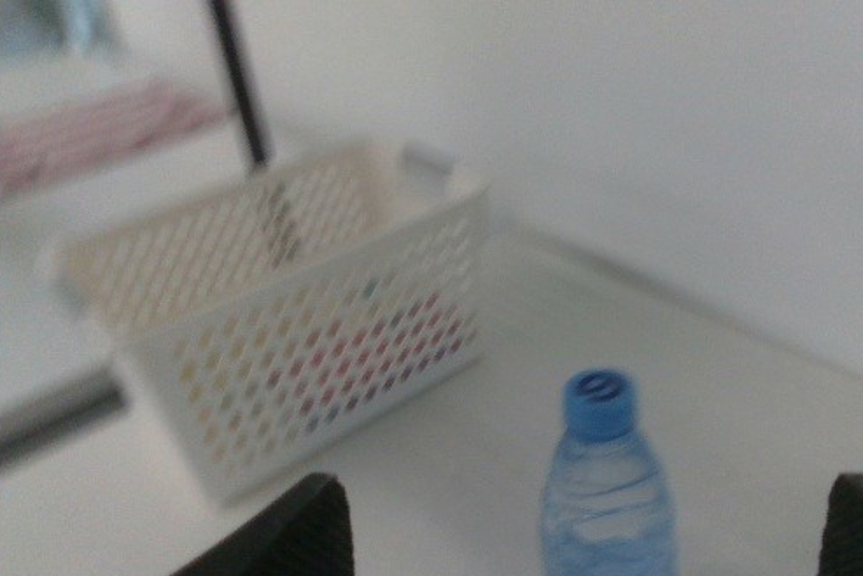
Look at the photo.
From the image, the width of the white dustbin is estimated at 10.4 inches.
